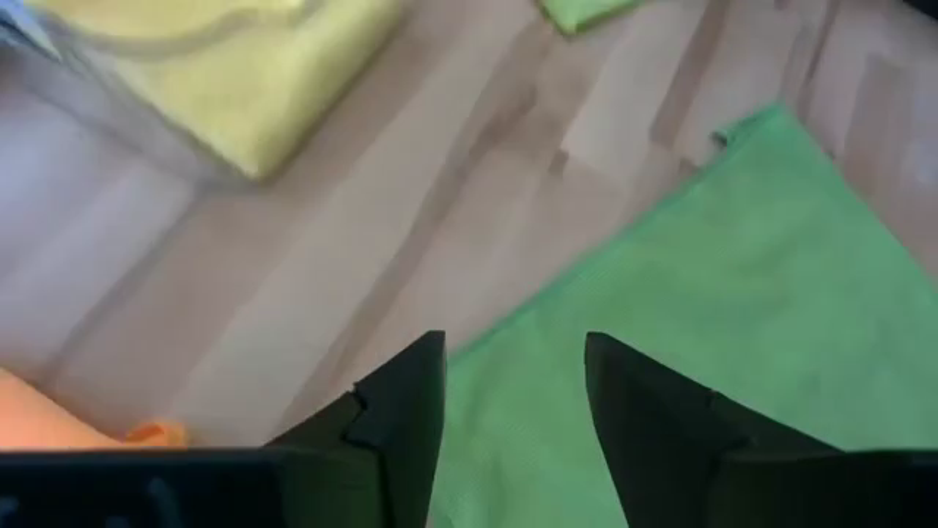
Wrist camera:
1. Going by the picture, should the yellow microfiber towel at <242, 66> be shifted right or left to make it more off-centre?
Left.
2. If only the left half of the picture were blacked out, would the yellow microfiber towel at <242, 66> be mostly blacked out too?
Yes.
3. To tow the lime green microfiber cloth at <756, 285> further from the centre of the photo, which side of it should the rope be tied to, right or left?
Right.
